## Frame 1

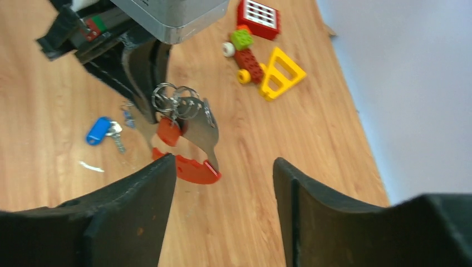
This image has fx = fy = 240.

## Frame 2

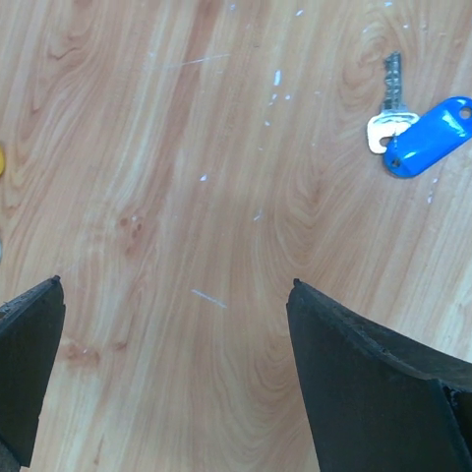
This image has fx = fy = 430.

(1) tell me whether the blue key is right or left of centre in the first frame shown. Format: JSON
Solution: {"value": "left"}
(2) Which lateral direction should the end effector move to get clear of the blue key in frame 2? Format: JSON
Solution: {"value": "left"}
